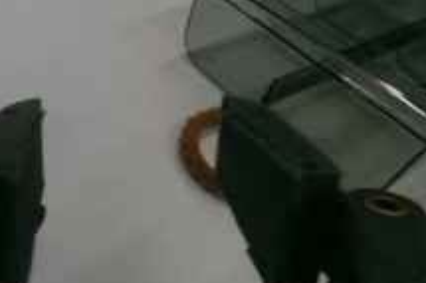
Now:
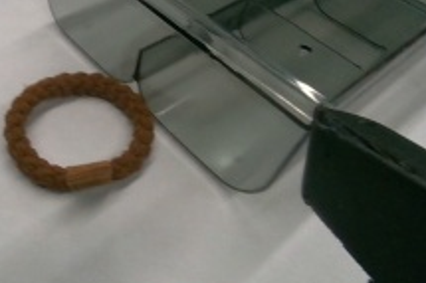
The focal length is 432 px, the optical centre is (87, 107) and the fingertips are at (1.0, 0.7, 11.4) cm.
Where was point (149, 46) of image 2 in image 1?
[284, 76]
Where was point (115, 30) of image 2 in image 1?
[239, 63]
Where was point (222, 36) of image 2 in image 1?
[354, 69]
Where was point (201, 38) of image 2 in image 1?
[335, 69]
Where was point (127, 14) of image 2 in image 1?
[253, 51]
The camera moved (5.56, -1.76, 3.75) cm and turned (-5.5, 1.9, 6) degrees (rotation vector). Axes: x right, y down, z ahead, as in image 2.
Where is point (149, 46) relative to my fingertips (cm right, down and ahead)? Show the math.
In image 1: (284, 76)
Lens distortion: small
Corrected for the turn = (284, 76) rotated by (5.5, -1.9, -6) degrees = (263, 15)
Disparity in x = 263 - 149 = 114 px
Pixels from centre = 263 - 87 = 176 px
Depth = (focal length · move right - pixels from centre · move ahead) / disparity = (432 · 5.56 - 176 · 3.75) / 114 = (2401.92 - 660) / 114 = 1741.92 / 114 = 15.3 cm
Right of the camera = (x - centre x) · depth / focal length = (149 - 87) · 15.3 / 432 = 2.2 cm
Down from the camera = (y - centre y) · depth / focal length = (46 - 107) · 15.3 / 432 = -2.2 cm
Offset = (right, down, depth) - fingertips = (2.2, -2.2, 15.3) - (1.0, 0.7, 11.4) = (1.2, -2.9, 3.9) cm
Would closing now pinch that exact spot? no
